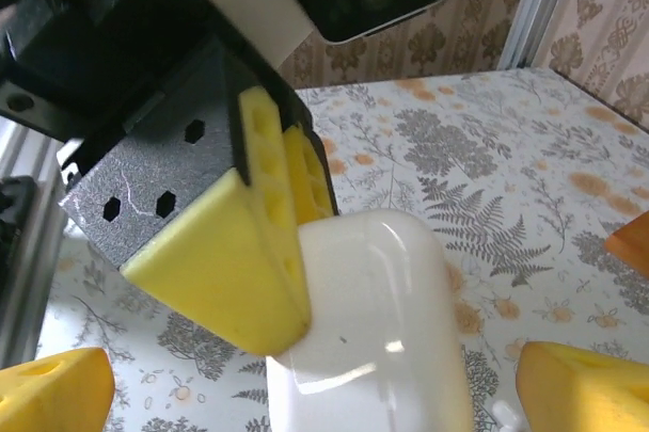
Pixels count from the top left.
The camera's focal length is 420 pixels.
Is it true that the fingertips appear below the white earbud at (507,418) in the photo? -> No
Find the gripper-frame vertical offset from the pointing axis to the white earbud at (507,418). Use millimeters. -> 163 millimeters down
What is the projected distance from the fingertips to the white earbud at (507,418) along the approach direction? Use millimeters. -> Around 112 millimeters
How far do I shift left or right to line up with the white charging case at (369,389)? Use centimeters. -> 1.0 centimeters to the right
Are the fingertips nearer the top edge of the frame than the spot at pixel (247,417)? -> Yes
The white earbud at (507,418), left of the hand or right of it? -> Right
